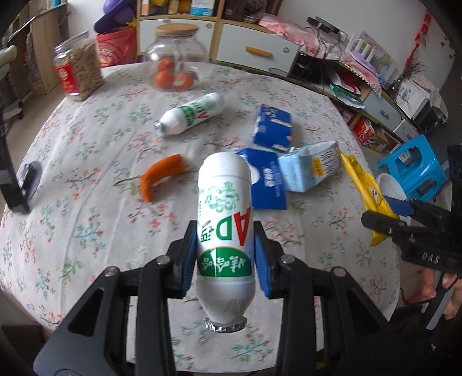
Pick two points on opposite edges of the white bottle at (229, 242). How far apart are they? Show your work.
Physical size ≈ 3.2 cm
Endpoints: (197, 242), (253, 242)
Apparent size = 253 − 197 = 56 px
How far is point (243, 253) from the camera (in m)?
0.090
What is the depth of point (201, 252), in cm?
9.2
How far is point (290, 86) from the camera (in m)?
0.425
